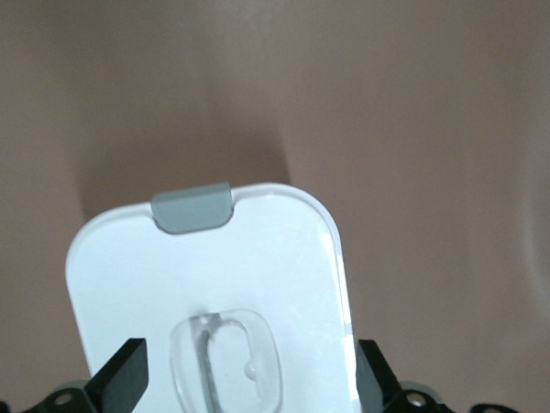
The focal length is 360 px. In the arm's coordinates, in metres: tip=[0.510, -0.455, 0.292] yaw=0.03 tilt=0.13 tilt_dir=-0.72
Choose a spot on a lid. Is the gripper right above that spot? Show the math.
Lid: at (233, 295)
Going straight down, the gripper lands at: (246, 268)
Offset right in the picture ≈ -0.013 m
Offset up in the picture ≈ -0.026 m
Picture right, in the arm's axes = (cos(yaw), sin(yaw)) = (cos(0.03), sin(0.03)) = (1.000, 0.030)
Picture up, in the arm's axes = (-sin(yaw), cos(yaw)) = (-0.030, 1.000)
Move = offset right * picture right + offset up * picture up = -0.013 * (1.000, 0.030) + (-0.026) * (-0.030, 1.000) = (-0.012, -0.026) m
Goal = tip + move = (0.510, -0.455) + (-0.012, -0.026) = (0.498, -0.481) m
Length of the move = sqrt((-0.012)^2 + (-0.026)^2) = 0.029 m
Lined up (within 0.02 m)? 0.029 >= 0.02, so no
